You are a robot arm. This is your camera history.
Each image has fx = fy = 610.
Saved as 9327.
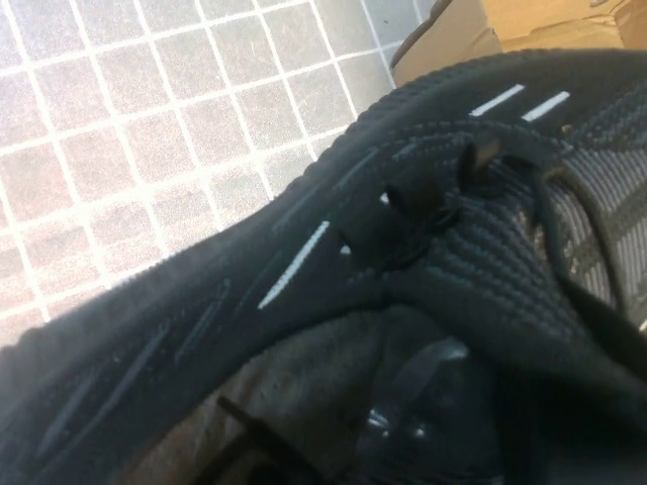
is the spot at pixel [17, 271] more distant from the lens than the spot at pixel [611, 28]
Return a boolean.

false

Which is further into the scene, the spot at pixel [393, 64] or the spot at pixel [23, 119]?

spot at pixel [393, 64]

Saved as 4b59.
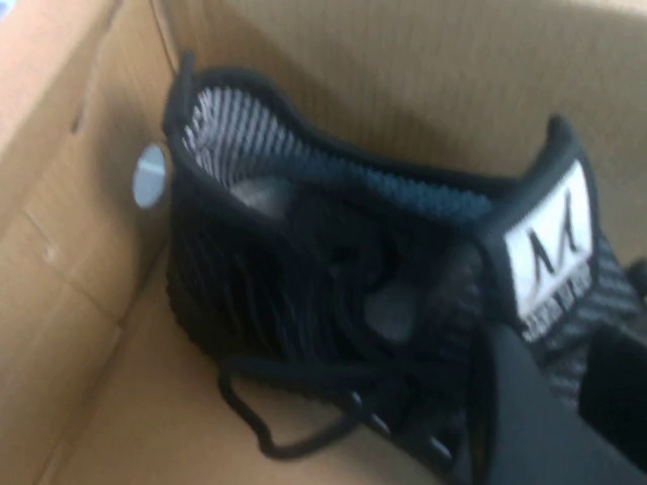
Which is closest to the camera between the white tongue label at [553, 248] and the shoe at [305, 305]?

white tongue label

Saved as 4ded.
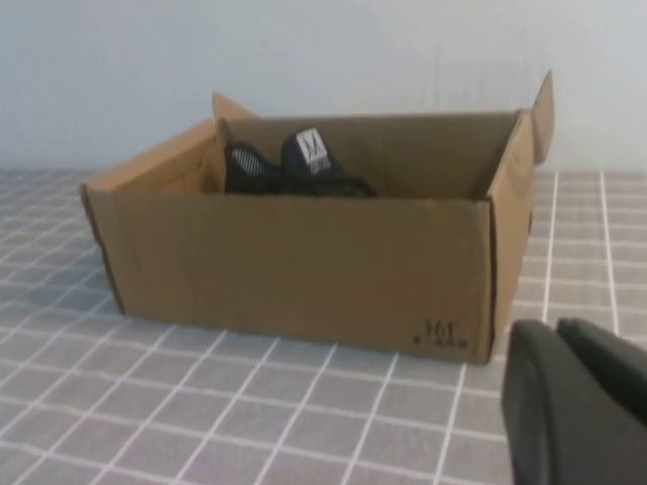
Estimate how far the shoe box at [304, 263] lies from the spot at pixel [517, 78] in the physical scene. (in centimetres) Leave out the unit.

41.4

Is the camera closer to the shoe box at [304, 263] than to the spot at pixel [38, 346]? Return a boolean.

true

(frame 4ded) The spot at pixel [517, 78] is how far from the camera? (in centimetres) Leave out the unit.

69.9

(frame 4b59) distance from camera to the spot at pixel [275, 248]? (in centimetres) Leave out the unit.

18.0

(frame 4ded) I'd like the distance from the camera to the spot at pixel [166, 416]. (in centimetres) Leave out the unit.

40.7

